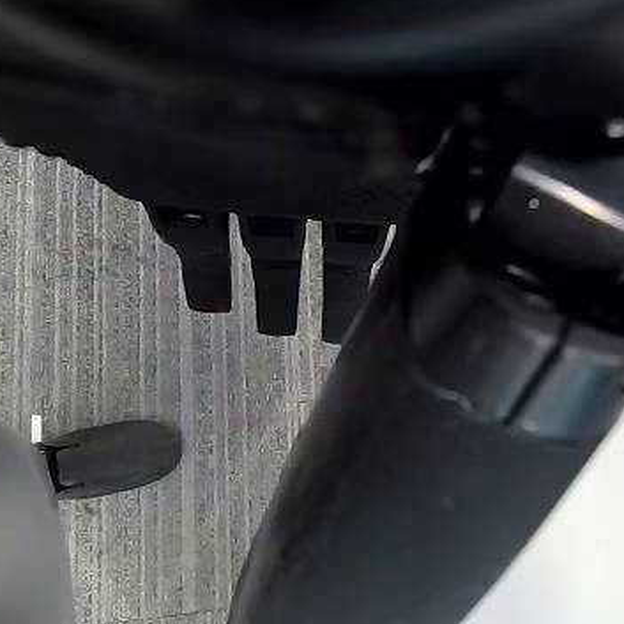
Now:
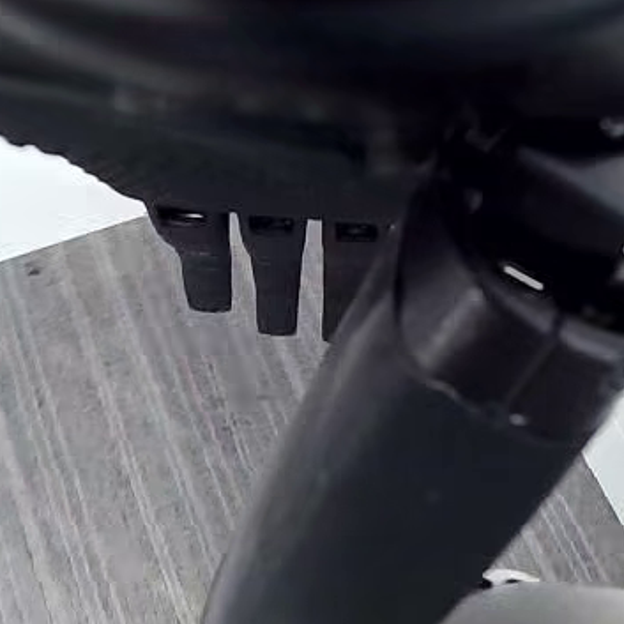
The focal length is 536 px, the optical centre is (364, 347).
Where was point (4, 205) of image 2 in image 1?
out of view
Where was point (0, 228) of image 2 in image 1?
out of view
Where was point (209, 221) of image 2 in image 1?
on the gripper
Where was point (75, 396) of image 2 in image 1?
out of view
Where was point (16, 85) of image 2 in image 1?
on the gripper
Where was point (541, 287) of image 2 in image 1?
on the gripper
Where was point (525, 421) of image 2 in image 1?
on the gripper
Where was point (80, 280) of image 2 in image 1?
out of view
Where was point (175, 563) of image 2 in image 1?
out of view
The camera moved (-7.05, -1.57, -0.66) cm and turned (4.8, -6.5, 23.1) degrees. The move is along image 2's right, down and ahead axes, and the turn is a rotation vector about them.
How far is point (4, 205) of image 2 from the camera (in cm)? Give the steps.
Match in image 1: out of view, so can't triangulate
Depth ~ 59.3 cm
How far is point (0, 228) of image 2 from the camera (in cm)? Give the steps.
Match in image 1: out of view, so can't triangulate
Depth ~ 62.2 cm
